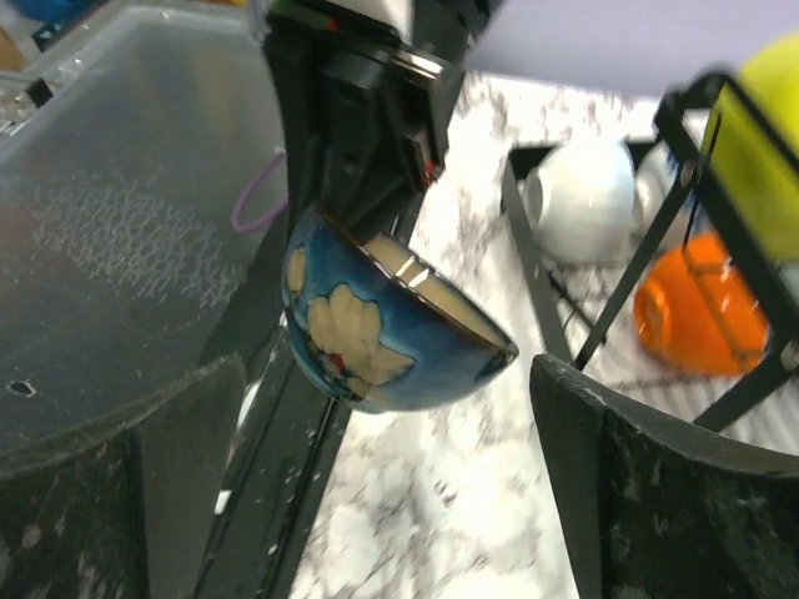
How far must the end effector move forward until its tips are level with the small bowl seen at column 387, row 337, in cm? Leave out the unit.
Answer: 2.9
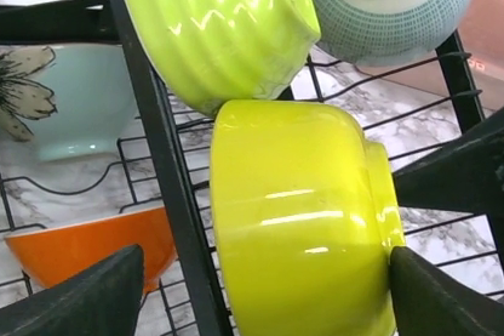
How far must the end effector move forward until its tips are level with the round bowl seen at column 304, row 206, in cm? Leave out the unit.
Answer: 0.7
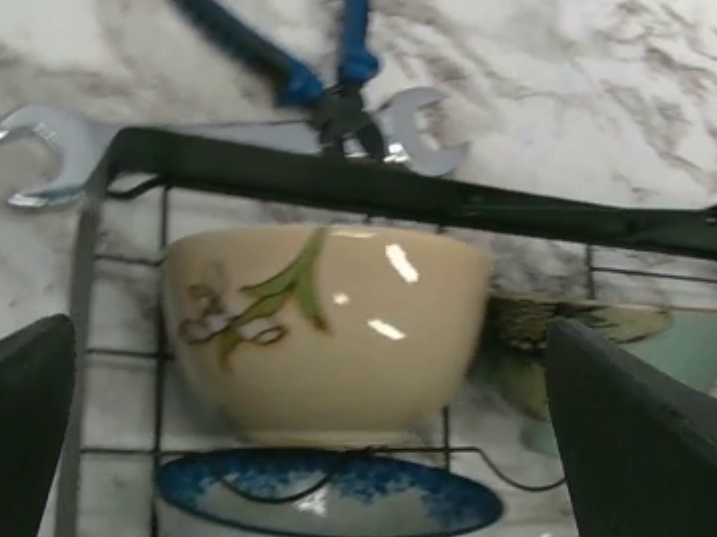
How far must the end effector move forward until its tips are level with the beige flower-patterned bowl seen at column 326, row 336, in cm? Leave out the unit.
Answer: 4.4
